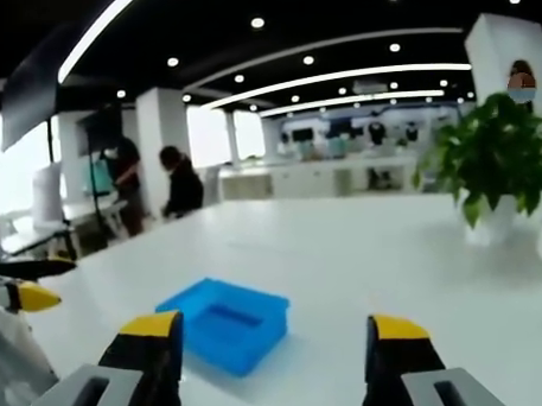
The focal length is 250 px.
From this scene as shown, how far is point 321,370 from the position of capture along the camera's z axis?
0.809 feet

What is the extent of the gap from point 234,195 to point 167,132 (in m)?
1.595

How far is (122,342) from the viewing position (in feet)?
0.219

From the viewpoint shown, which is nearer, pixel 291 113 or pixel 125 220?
pixel 125 220

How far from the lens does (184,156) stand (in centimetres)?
198.5

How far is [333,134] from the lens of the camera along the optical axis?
15.837 feet

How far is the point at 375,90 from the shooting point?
14.595ft

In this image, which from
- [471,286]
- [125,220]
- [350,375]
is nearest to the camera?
[350,375]

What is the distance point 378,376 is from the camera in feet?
0.205

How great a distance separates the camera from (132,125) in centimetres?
405.2

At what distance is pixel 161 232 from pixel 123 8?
75.82 inches

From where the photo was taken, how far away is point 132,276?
0.552 m

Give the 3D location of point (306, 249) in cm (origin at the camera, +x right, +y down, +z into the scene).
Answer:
(8.9, 11.9, 62.2)

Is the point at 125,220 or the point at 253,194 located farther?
the point at 253,194

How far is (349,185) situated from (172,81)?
337.9 cm

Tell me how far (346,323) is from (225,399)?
0.658 feet

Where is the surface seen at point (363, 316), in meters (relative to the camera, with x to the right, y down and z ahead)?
(0.139, 0.173, 0.335)

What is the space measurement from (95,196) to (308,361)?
1.992 metres

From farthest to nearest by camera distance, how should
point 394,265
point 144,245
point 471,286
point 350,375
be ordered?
1. point 144,245
2. point 394,265
3. point 471,286
4. point 350,375

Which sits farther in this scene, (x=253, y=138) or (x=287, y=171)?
(x=253, y=138)

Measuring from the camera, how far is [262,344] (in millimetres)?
274

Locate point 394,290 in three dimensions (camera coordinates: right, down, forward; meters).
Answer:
(0.213, 0.153, 0.380)

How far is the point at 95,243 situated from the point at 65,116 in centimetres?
253.9
